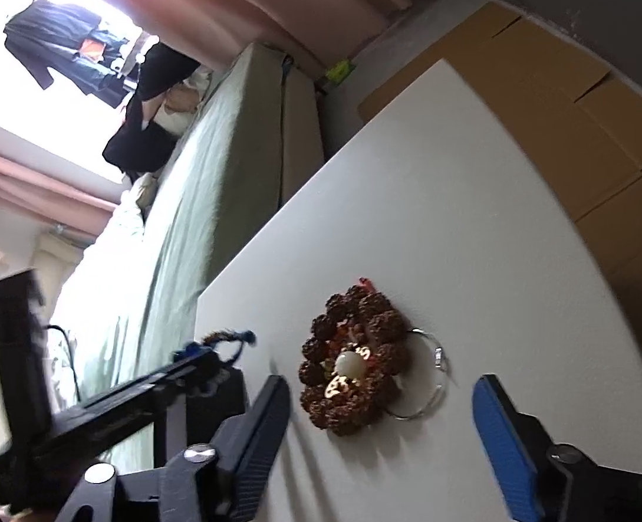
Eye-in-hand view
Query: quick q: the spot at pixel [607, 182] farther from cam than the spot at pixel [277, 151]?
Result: no
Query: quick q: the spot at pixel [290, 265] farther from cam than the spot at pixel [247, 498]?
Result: yes
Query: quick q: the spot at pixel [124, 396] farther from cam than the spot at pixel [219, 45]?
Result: no
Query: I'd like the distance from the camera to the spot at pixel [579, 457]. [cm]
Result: Around 5.8 centimetres.
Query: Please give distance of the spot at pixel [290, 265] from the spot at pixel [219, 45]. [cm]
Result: Straight line: 154.5 centimetres.
